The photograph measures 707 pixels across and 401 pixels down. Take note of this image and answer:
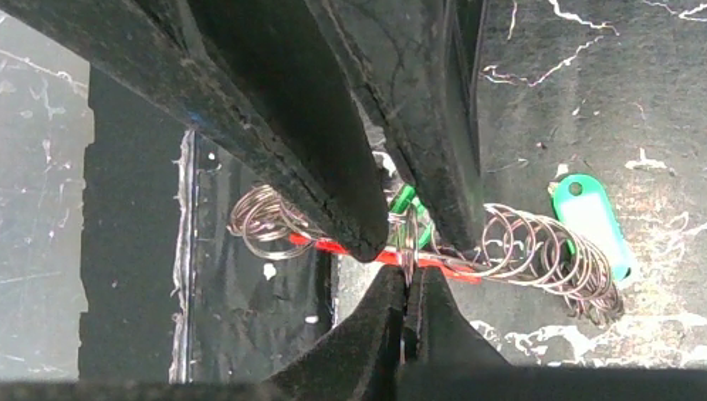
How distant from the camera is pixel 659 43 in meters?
0.242

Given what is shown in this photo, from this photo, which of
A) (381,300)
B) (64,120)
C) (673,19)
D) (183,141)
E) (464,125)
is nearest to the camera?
(464,125)

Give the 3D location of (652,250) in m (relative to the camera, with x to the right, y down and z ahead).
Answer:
(0.126, 0.021, 0.243)

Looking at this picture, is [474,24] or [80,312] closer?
[474,24]

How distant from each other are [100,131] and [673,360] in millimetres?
282

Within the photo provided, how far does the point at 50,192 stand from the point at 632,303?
0.278m

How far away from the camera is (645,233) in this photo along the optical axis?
0.801 ft

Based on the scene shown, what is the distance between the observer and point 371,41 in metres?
0.072

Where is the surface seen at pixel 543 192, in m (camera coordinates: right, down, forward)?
(0.082, -0.003, 0.256)

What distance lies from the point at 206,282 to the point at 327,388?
23.5cm

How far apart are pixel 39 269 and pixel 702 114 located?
0.316 meters

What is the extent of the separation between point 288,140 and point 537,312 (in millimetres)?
193

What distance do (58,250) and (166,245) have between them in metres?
0.058

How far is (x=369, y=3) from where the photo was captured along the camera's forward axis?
0.068 meters

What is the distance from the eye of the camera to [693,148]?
23.9 cm

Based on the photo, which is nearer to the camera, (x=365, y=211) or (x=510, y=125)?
(x=365, y=211)

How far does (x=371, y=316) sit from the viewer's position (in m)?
0.107

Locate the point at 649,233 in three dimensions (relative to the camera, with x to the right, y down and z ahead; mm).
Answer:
(124, 14, 244)

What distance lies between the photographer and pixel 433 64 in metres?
0.076

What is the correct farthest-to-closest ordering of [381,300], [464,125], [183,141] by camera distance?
[183,141], [381,300], [464,125]

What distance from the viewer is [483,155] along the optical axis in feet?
0.863

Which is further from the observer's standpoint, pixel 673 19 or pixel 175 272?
pixel 175 272

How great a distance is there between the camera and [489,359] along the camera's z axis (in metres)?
0.086
